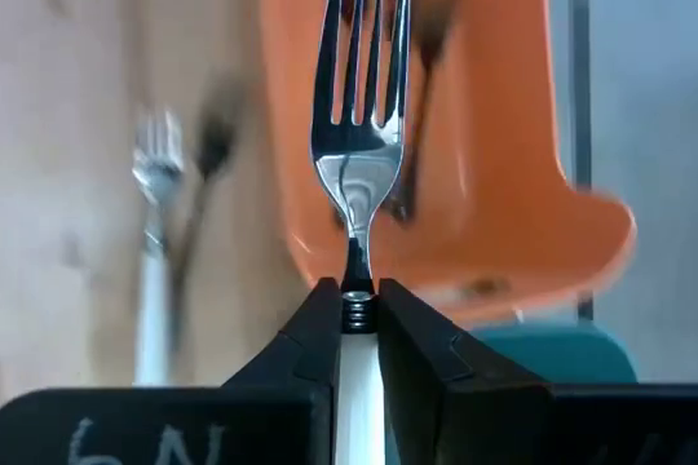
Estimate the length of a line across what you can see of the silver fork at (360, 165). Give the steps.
Actual size ≈ 1.9 cm
Opposite edges: (314, 163), (399, 167)
Apparent size = sqrt((399 - 314)^2 + (167 - 163)^2) = 85 px
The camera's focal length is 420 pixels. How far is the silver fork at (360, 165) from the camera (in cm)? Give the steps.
Depth = focal length * actual size / apparent size = 420 * 1.9 / 85 = 9.4 cm
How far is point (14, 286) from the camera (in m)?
0.232
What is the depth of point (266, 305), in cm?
27.5
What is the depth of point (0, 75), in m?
0.228
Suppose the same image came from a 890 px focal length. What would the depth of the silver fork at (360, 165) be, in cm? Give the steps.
Depth = focal length * actual size / apparent size = 890 * 1.9 / 85 = 19.9 cm
